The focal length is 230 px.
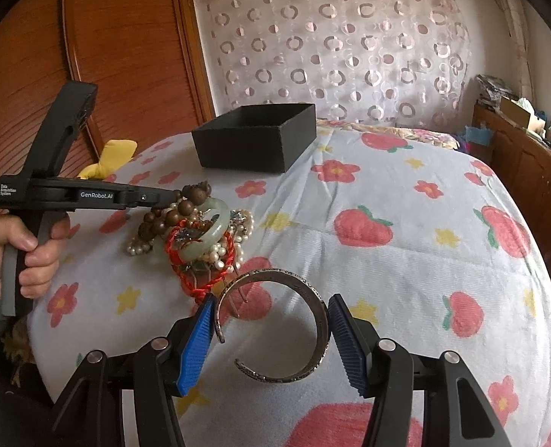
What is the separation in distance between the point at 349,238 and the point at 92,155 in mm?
980

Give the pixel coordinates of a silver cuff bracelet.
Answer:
(314, 307)

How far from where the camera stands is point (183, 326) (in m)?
0.083

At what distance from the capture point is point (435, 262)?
14.0 cm

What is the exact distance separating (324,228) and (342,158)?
5.39 inches

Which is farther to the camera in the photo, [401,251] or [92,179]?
[92,179]

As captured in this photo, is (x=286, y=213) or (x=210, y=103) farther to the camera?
(x=210, y=103)

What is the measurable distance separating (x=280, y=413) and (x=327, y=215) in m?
0.152

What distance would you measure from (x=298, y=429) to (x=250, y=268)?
109mm

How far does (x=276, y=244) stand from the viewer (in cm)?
17.5

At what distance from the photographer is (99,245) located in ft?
0.674

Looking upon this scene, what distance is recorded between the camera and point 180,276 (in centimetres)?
14.6

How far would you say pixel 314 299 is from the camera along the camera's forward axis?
0.375ft

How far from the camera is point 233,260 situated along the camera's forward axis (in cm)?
15.3

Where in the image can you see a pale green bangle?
(214,228)

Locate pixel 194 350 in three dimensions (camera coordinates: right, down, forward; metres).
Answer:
(-0.031, 0.047, 0.075)

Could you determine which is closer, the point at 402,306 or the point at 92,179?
the point at 402,306

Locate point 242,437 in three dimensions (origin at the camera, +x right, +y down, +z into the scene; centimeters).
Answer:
(-1.6, 10.1, 7.5)

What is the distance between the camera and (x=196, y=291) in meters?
0.136
